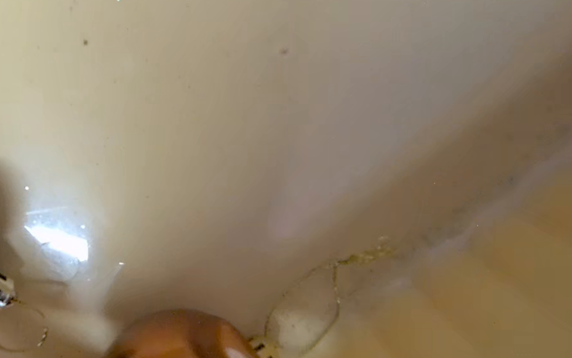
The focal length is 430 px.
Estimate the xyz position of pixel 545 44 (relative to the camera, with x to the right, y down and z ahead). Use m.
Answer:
(0.058, -0.028, 0.129)

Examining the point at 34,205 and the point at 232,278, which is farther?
the point at 232,278

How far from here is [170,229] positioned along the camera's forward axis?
4.63 inches

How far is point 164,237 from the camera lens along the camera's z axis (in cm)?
11.8

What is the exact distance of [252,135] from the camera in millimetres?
116

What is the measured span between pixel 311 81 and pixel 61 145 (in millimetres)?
65

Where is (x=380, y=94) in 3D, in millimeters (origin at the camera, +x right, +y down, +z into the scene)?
(21, -19, 122)

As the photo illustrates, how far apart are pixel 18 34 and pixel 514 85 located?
12.2 centimetres

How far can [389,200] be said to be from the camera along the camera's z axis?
0.132 m

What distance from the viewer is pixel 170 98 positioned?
108mm

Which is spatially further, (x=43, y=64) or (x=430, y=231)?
(x=430, y=231)

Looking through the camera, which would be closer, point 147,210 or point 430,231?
point 147,210

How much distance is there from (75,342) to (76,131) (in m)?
0.062

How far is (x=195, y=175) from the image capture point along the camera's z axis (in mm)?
115

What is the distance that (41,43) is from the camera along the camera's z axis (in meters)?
0.096

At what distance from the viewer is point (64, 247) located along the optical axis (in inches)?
4.36

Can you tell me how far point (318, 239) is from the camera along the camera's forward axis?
5.13 inches

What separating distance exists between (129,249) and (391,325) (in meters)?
0.082

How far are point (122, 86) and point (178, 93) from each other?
0.014 meters

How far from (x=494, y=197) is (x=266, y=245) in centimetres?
6.2

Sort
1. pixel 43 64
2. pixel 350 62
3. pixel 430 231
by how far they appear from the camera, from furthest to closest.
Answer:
1. pixel 430 231
2. pixel 350 62
3. pixel 43 64

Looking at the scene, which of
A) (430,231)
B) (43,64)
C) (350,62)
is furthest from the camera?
(430,231)

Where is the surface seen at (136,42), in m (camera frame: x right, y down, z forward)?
(-0.036, -0.031, 0.102)
